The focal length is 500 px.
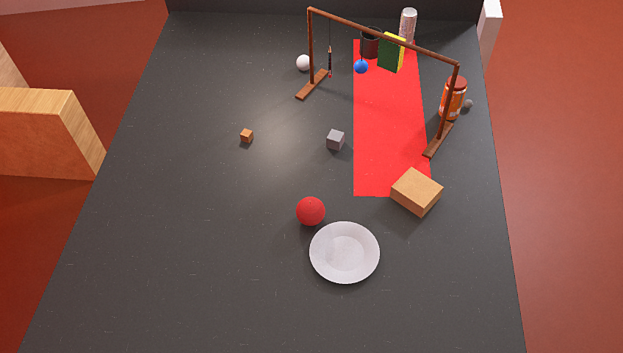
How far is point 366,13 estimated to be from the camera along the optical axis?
6.178 feet

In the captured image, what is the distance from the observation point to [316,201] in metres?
1.314

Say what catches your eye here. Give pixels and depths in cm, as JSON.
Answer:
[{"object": "mug", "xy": [369, 45], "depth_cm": 170.4}, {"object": "ball", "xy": [303, 62], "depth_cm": 168.7}, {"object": "plate", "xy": [344, 252], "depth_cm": 129.4}, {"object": "sponge", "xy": [390, 54], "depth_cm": 138.9}]

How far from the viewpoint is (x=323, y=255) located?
128.9 cm

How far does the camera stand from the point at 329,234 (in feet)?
4.335

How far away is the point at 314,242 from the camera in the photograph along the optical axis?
1.304 m

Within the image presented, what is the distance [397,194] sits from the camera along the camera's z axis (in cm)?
136.1

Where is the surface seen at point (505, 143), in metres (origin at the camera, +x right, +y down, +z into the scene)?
(1.047, -0.177, 2.716)

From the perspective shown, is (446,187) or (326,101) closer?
(446,187)

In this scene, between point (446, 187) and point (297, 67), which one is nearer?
point (446, 187)

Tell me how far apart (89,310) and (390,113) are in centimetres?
101.8

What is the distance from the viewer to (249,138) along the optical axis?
152.5cm

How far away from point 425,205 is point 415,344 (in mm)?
357

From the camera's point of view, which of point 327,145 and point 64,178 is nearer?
point 327,145

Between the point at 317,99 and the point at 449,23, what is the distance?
624mm

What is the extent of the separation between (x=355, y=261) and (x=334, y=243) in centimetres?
7.6

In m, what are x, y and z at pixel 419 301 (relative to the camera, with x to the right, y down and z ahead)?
(0.261, 0.302, 1.212)

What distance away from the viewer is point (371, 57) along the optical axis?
174.6cm
